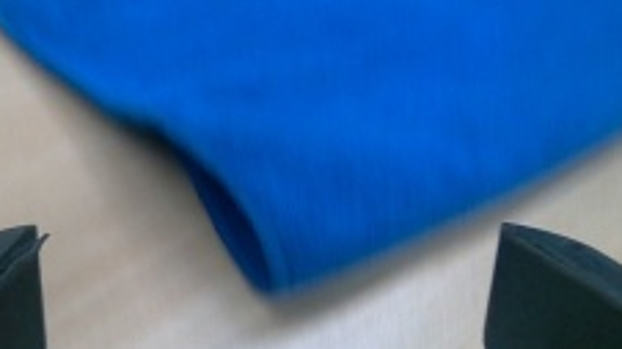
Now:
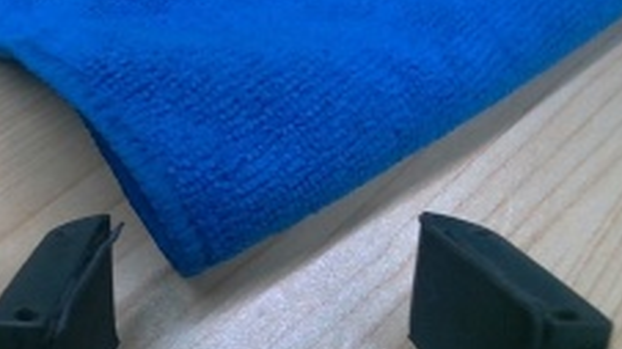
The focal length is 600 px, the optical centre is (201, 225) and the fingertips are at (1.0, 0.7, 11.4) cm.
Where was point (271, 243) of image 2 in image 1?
[336, 279]
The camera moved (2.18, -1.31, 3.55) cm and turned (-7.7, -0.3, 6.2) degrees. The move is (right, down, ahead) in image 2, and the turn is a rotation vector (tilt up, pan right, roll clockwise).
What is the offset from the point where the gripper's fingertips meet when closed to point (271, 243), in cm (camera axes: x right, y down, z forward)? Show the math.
In image 1: (336, 279)
Lens distortion: small
With the camera's turn undone = (336, 279) rotated by (7.7, 0.3, -6.2) degrees = (340, 183)
Parallax in x = 340 - 271 = 69 px
Pixels from centre = 340 - 201 = 139 px
Depth = (focal length * move right - pixels from centre * move ahead) / parallax = (600 * 2.18 - 139 * 3.55) / 69 = (1308 - 493.45) / 69 = 814.55 / 69 = 11.8 cm
Right of the camera = (x - centre x) * depth / focal length = (271 - 201) * 11.8 / 600 = 1.4 cm
Down from the camera = (y - centre y) * depth / focal length = (243 - 225) * 11.8 / 600 = 0.4 cm
From the fingertips = (right, down, depth) - fingertips = (1.4, 0.4, 11.8) - (1.0, 0.7, 11.4) = (0.4, -0.3, 0.4) cm
Would the fingertips close on that exact spot? maybe
